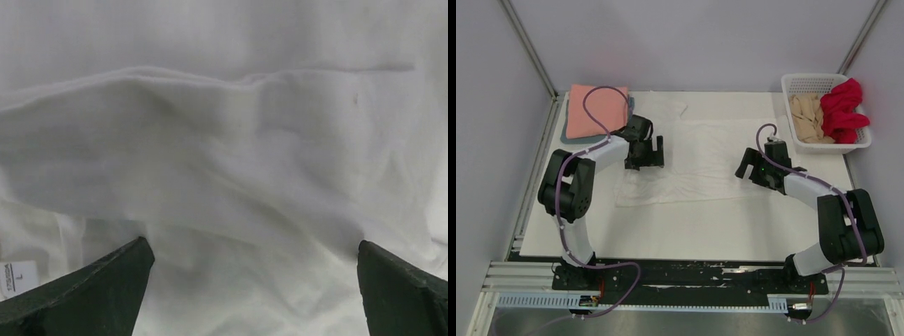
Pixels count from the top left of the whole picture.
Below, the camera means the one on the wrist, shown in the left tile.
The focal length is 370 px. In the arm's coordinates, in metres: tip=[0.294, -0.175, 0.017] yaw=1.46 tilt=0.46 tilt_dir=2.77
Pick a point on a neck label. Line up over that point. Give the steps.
Neck label: pixel (19, 275)
Spot straight below the gripper: (251, 248)
Gap right in the picture ≈ -0.096 m
Gap up in the picture ≈ -0.013 m
Picture right, in the arm's axes = (cos(yaw), sin(yaw)) = (cos(1.46), sin(1.46)) = (0.111, 0.994)
Picture up, in the arm's axes = (-sin(yaw), cos(yaw)) = (-0.994, 0.111)
Move = gap right * picture right + gap up * picture up = -0.096 * (0.111, 0.994) + (-0.013) * (-0.994, 0.111) = (0.002, -0.097) m
Target = tip + move = (0.294, -0.175) + (0.002, -0.097) = (0.296, -0.272) m
Length of the move = sqrt(0.002^2 + (-0.097)^2) = 0.097 m
Lined up before the move (within 0.02 m)? 0.097 >= 0.02, so no
